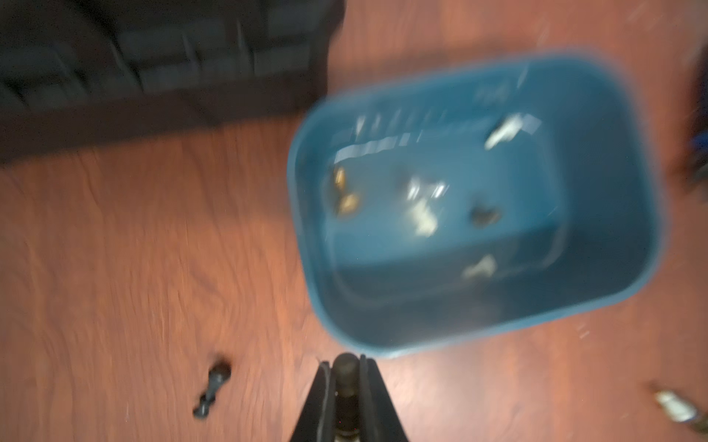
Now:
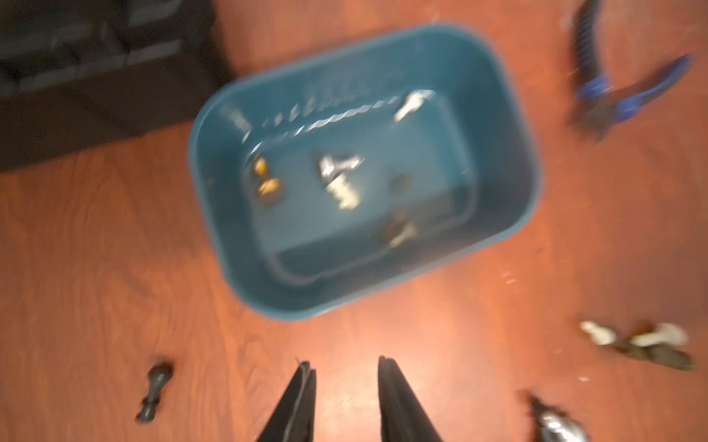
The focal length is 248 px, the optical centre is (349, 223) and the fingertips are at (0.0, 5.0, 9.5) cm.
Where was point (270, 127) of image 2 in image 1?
[356, 139]
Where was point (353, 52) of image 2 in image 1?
[464, 75]
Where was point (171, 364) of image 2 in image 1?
[229, 363]
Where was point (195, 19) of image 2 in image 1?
[325, 32]
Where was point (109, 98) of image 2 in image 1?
[209, 97]
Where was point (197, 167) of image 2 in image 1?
[294, 176]
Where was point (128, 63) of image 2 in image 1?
[255, 75]
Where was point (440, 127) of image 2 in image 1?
[534, 160]
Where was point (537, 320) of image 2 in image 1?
[607, 380]
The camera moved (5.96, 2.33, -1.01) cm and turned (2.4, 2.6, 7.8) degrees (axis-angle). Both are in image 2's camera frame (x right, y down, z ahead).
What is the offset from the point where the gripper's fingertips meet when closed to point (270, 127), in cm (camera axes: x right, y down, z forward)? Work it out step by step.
In image 1: (356, 139)
Lens distortion: small
With the camera's turn undone = (356, 139) rotated by (-2.4, -2.6, -7.8) degrees = (334, 151)
Shift in x = 334 − 270 = 64 px
Pixels from centre = 334 − 349 = -15 px
Depth = (focal length × move right − pixels from centre × move ahead) / shift = (248 × 5.96 − (-15) × (-1.01)) / 64 = (1478.08 − 15.15) / 64 = 1462.93 / 64 = 22.9 cm
Right of the camera ≈ -7.3 cm
Down from the camera ≈ -8.3 cm
Offset = (right, down, depth) − fingertips = (-7.3, -8.3, 22.9) − (0.0, 5.0, 9.5) = (-7.3, -13.3, 13.4) cm
If I closed now, would that point be between the fingertips? no
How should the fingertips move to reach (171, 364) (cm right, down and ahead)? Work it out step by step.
In image 1: (229, 363)
Lens distortion: small
With the camera's turn undone = (229, 363) rotated by (-2.4, -2.6, -7.8) degrees = (233, 397)
Shift in x = 233 − 171 = 62 px
Pixels from centre = 233 − 349 = -116 px
Depth = (focal length × move right − pixels from centre × move ahead) / shift = (248 × 5.96 − (-116) × (-1.01)) / 62 = (1478.08 − 117.16) / 62 = 1360.92 / 62 = 22.0 cm
Right of the camera ≈ -15.9 cm
Down from the camera ≈ 11.8 cm
Offset = (right, down, depth) − fingertips = (-15.9, 11.8, 22.0) − (0.0, 5.0, 9.5) = (-15.9, 6.8, 12.5) cm
If I closed now, would that point be between the fingertips? no
